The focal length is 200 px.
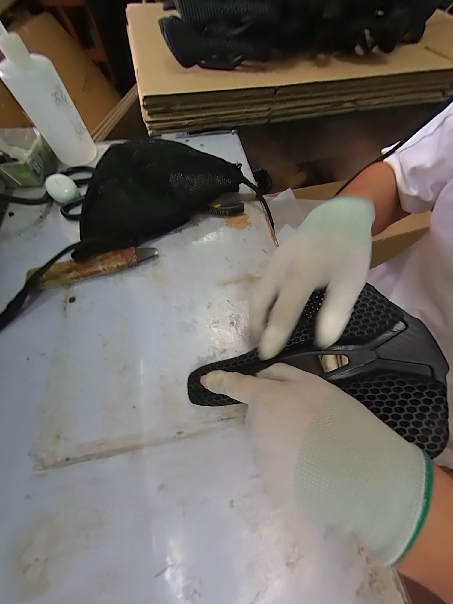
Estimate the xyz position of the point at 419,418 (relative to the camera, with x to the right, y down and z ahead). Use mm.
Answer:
(155, 94, 159)

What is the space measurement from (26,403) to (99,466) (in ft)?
0.382

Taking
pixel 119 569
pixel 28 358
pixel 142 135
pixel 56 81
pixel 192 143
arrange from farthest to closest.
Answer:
pixel 142 135 → pixel 192 143 → pixel 56 81 → pixel 28 358 → pixel 119 569

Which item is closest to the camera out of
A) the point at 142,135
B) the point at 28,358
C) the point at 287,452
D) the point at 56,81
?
the point at 287,452

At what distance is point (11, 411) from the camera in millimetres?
229

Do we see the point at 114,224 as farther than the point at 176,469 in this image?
Yes

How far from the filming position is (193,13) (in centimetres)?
50.2

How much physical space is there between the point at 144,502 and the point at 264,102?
2.376ft

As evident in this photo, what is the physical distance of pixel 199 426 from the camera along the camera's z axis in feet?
0.737

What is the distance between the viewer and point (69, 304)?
0.287 metres

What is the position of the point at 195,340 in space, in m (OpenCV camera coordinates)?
(-0.042, 0.052, 0.268)

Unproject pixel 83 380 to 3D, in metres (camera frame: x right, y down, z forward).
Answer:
(-0.177, 0.097, 0.245)

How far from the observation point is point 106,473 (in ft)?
0.682

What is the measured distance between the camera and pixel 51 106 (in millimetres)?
336

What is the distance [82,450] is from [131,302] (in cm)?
17.8

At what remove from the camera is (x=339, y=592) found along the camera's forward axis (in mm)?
173

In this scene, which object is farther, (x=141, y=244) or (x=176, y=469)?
(x=141, y=244)

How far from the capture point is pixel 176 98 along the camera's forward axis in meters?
0.419

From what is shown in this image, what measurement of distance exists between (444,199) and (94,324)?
1.529 feet

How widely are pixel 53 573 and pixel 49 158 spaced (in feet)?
2.054

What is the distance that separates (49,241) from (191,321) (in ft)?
0.924

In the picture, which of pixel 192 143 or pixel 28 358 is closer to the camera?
pixel 28 358

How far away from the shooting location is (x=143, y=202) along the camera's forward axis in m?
0.325
